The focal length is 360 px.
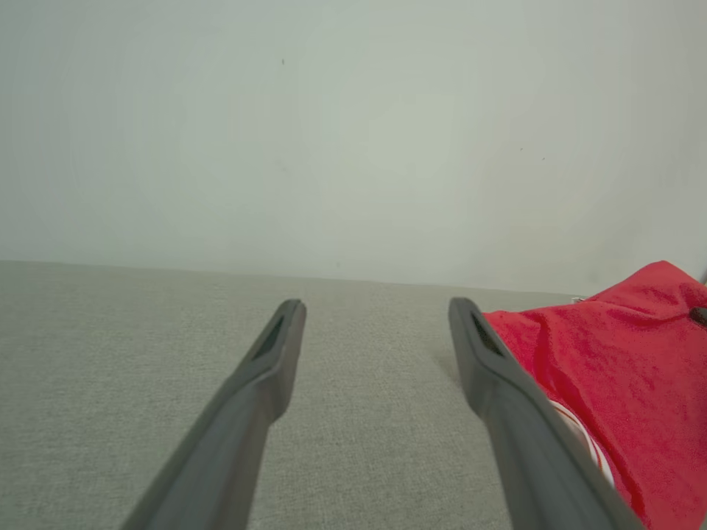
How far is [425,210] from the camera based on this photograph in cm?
75.7

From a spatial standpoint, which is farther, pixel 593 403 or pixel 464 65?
pixel 464 65

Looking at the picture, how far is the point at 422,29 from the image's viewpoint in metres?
0.590

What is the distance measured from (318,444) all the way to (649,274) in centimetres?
30.4

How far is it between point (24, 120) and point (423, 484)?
2.220 feet

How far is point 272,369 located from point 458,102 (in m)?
0.707

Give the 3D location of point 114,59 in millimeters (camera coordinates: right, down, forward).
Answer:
(-337, -290, 501)

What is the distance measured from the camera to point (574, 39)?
66.6cm

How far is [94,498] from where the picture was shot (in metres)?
0.179

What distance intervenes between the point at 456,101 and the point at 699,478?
0.628m

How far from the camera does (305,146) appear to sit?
62.9 cm

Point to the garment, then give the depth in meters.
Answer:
[635,383], 0.258 meters

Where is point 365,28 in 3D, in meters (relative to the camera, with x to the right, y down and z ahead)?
(0.018, -0.381, 0.568)

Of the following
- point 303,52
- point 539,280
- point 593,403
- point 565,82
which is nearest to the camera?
point 593,403

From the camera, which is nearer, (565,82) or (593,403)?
(593,403)

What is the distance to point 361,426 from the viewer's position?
0.247 m

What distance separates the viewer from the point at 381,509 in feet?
0.664

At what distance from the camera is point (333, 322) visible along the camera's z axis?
14.25 inches
